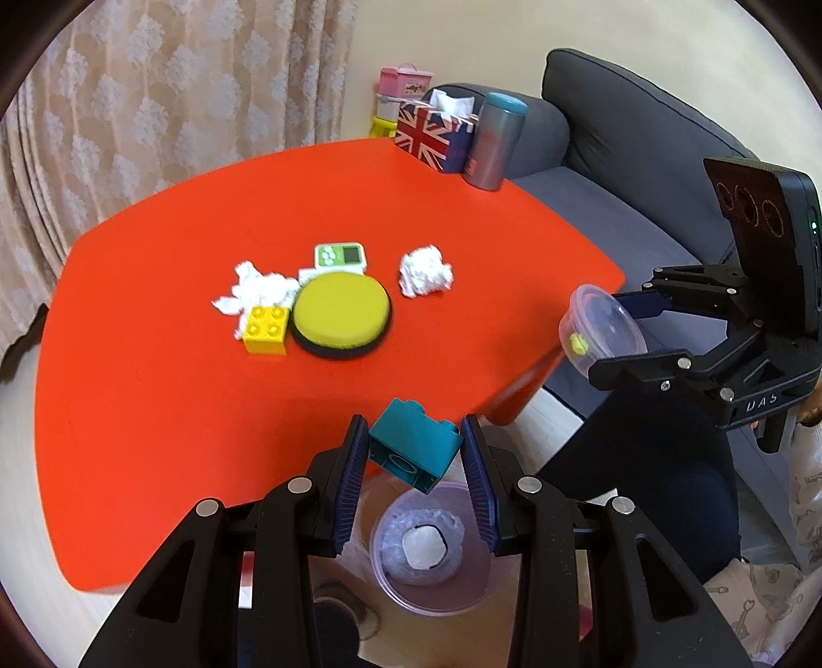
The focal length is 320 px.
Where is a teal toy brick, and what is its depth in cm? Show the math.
Pixel: (414, 445)
Opposite edges: (375, 421), (449, 465)
Apparent size = sqrt((449 - 375)^2 + (465 - 421)^2) = 86 px
Real size ≈ 3.1 cm
Depth = focal length * real size / apparent size = 320 * 3.1 / 86 = 11.5 cm
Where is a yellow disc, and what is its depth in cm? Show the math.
Pixel: (340, 313)
Opposite edges: (293, 305), (388, 326)
Apparent size = sqrt((388 - 293)^2 + (326 - 305)^2) = 97 px
Real size ≈ 7.2 cm
Depth = focal length * real size / apparent size = 320 * 7.2 / 97 = 23.8 cm
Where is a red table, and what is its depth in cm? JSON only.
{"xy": [154, 360], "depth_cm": 19.3}
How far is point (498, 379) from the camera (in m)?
0.239
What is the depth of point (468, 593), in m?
0.394
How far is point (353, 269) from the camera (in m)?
0.275
